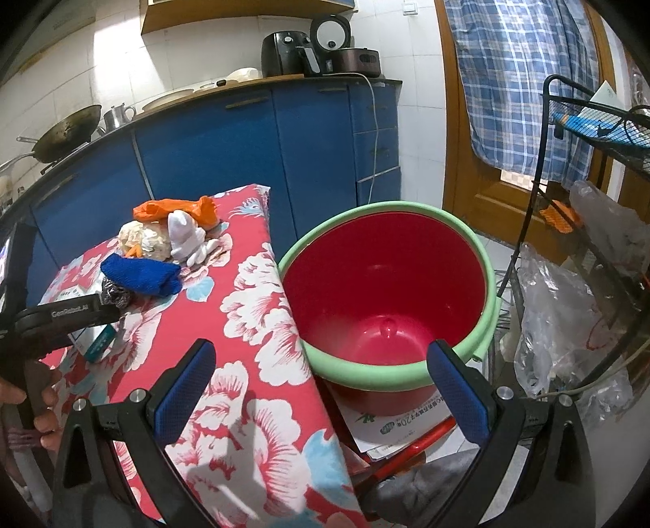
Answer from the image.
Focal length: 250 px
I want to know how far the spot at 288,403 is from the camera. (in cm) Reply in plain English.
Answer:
The photo places the spot at 288,403 at a depth of 12.9 centimeters.
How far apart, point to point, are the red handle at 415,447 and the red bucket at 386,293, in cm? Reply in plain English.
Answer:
The 3D distance between the red handle at 415,447 and the red bucket at 386,293 comes to 28.5 centimeters.
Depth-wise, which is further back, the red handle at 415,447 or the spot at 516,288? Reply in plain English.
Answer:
In this photo, of the red handle at 415,447 and the spot at 516,288, the more distant one is the spot at 516,288.
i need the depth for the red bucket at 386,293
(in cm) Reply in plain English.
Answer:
The photo places the red bucket at 386,293 at a depth of 42.9 centimeters.
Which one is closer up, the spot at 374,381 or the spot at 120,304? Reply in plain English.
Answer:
Looking at the spot at 374,381 and the spot at 120,304, the camera sits closer to the spot at 374,381.
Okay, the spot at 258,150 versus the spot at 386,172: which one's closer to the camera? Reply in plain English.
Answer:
In the comparison between the spot at 258,150 and the spot at 386,172, the closer to the camera is the spot at 258,150.
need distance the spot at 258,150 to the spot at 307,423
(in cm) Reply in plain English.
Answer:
The distance of the spot at 258,150 from the spot at 307,423 is about 82.7 centimeters.
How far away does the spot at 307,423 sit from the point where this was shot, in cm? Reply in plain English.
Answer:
Judging by eye, the spot at 307,423 is 11.8 centimeters from the camera.
